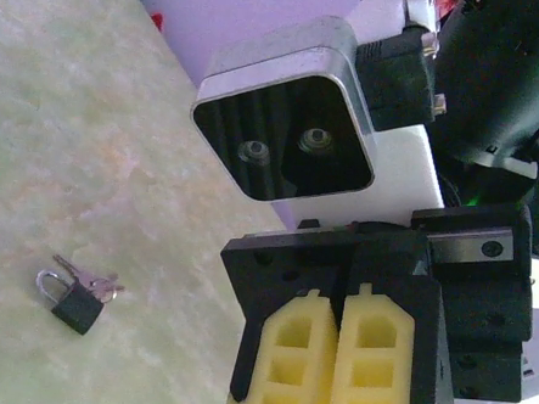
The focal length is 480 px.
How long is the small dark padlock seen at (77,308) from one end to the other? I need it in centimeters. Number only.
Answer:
5.1
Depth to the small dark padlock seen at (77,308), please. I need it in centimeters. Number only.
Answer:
33.9
